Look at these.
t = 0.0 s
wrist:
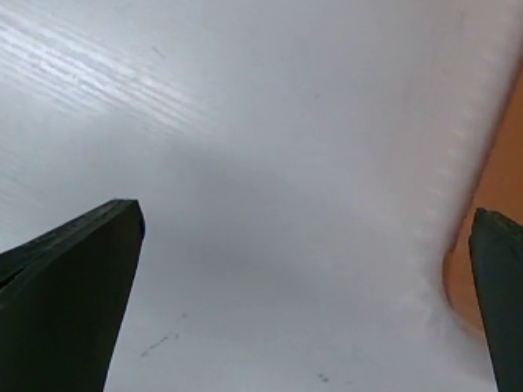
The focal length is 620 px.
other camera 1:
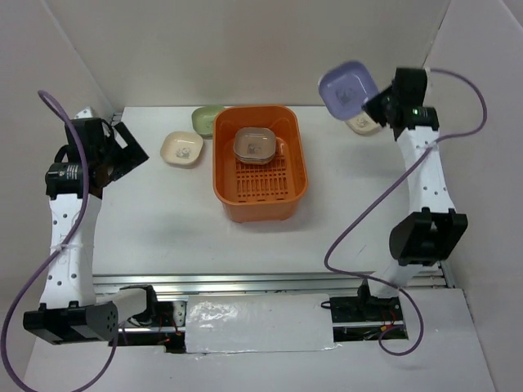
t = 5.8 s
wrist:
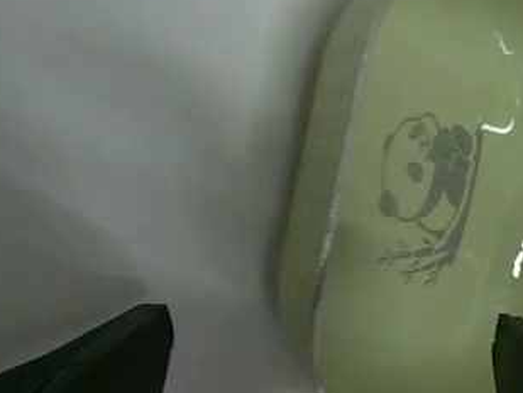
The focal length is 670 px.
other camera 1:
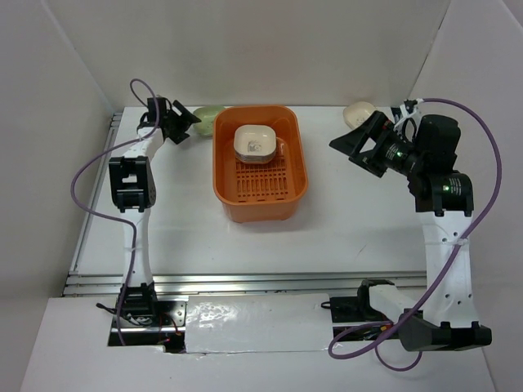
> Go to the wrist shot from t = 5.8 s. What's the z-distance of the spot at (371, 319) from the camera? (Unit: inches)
8.0 inches.
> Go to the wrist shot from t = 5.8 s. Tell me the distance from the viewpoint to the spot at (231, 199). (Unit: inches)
6.5 inches.
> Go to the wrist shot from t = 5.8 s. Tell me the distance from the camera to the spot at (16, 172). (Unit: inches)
5.3 inches.
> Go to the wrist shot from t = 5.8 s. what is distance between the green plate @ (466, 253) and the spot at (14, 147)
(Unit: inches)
6.0 inches.
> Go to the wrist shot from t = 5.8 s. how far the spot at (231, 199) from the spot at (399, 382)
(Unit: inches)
3.6 inches.
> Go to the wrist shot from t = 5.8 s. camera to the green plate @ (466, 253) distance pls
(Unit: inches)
8.9 inches.
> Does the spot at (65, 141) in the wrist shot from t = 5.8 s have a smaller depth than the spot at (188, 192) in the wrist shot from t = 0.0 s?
Yes.
